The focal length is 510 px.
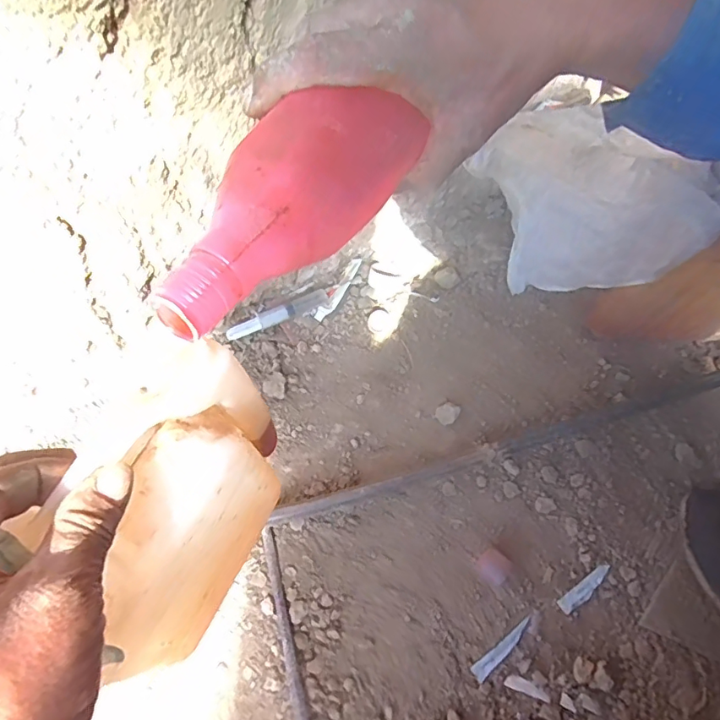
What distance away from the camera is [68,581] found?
17.2 cm

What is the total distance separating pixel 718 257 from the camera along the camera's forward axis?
49.0cm

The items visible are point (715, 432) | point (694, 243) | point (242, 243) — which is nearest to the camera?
point (242, 243)

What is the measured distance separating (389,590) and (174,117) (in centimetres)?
51.0

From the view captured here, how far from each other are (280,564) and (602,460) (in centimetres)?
40.0

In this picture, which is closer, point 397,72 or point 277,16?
point 397,72

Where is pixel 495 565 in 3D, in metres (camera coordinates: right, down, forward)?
(0.149, 0.226, 0.559)

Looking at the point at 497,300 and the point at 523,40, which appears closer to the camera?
the point at 523,40

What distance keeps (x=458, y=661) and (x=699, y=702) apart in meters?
0.241

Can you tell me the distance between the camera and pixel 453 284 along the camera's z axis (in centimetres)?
69.4

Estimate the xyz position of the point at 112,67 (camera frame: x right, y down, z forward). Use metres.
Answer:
(-0.165, -0.196, 0.340)

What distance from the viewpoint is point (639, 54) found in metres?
0.241

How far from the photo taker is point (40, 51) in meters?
0.304

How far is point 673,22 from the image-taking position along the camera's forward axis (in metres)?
0.238

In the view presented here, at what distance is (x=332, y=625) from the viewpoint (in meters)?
0.547

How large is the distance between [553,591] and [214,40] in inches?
24.65

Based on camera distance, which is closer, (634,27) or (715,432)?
(634,27)

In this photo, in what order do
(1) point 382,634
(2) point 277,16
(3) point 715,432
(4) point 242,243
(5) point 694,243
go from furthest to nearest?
(3) point 715,432, (1) point 382,634, (5) point 694,243, (2) point 277,16, (4) point 242,243

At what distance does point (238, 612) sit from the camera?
1.799 feet

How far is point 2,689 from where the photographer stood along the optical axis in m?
0.145

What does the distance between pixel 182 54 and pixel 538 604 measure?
0.624 metres

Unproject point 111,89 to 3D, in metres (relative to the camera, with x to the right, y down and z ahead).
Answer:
(-0.170, -0.186, 0.349)

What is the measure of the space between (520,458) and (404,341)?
0.684 ft
